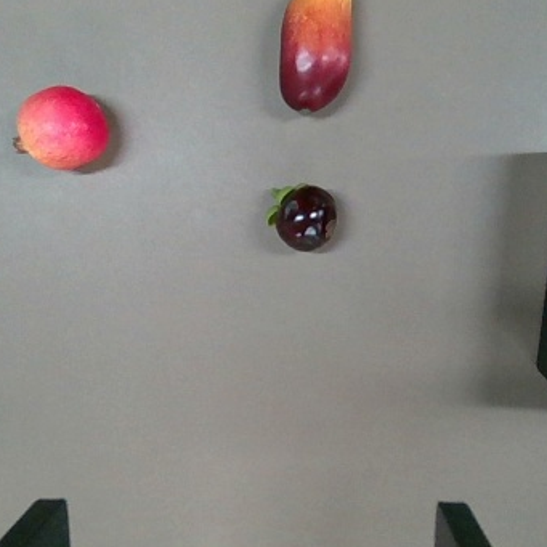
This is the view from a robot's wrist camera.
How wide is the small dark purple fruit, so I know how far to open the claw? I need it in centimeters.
6.4 cm

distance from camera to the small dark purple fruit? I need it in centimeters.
56.5 cm

